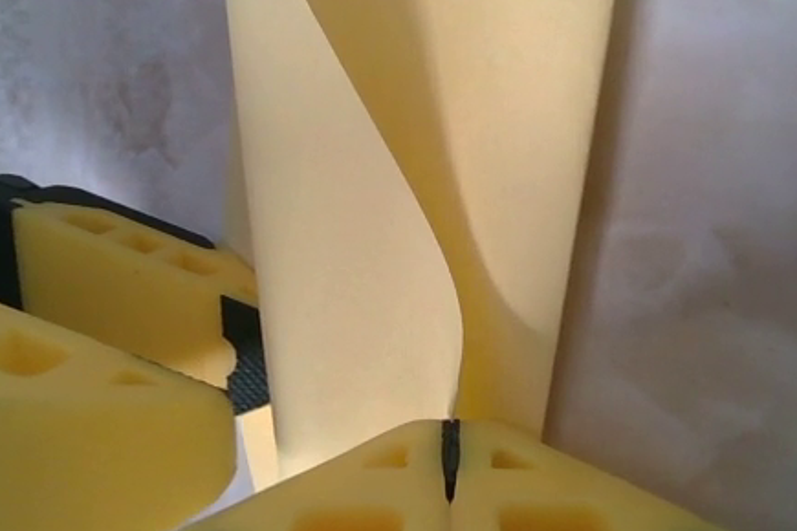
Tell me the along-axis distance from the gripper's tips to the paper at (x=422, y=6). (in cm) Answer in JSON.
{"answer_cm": 3.2}

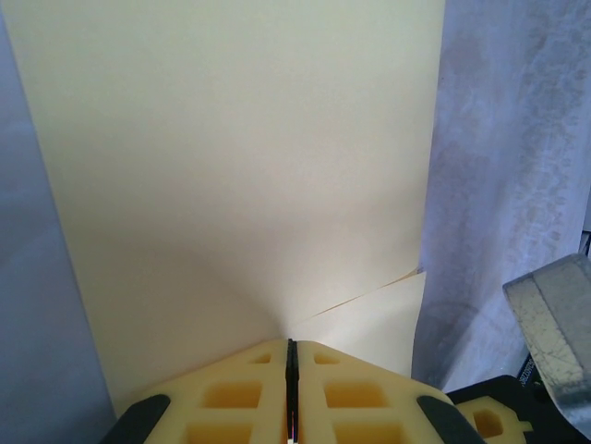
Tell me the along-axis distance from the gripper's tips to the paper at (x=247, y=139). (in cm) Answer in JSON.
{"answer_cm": 0.6}

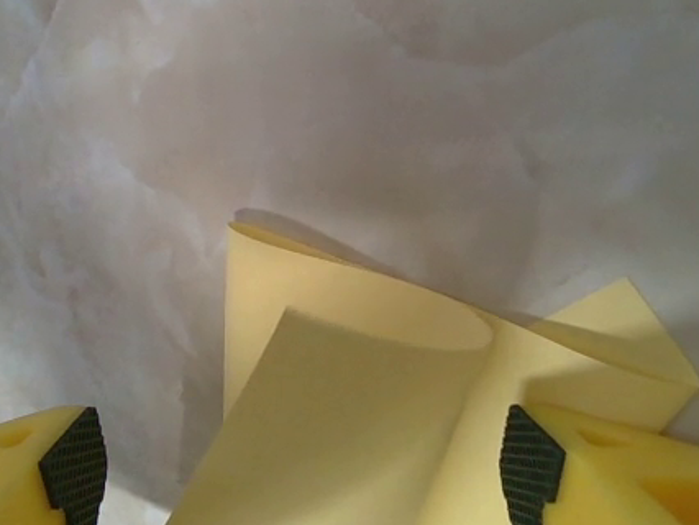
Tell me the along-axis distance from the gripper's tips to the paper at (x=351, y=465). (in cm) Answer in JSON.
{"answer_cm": 1.5}

